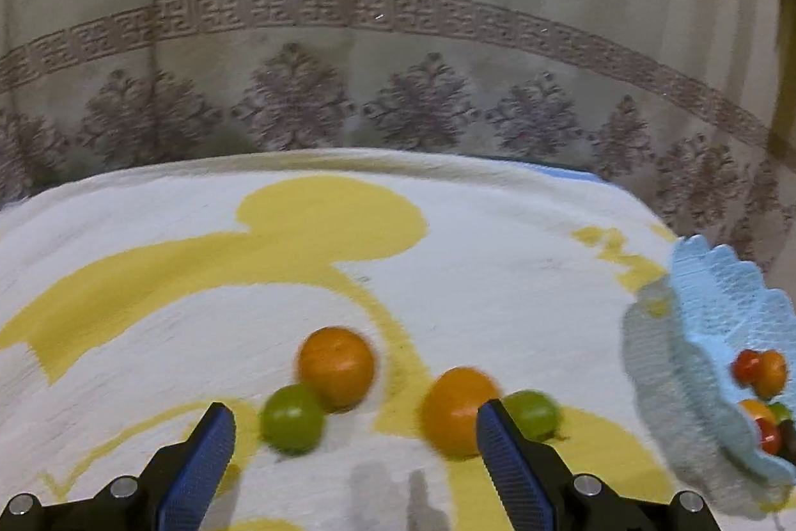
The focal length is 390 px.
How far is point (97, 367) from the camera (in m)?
0.187
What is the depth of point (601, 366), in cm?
20.7
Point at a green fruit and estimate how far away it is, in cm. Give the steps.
Pixel: (293, 412)
Opposite edges: (259, 419), (324, 419)
Size in pixels = 324 − 259 = 65 px
Real size ≈ 2.8 cm
Distance = focal length × real size / size in pixels = 390 × 2.8 / 65 = 16.8 cm
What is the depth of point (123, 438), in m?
0.163
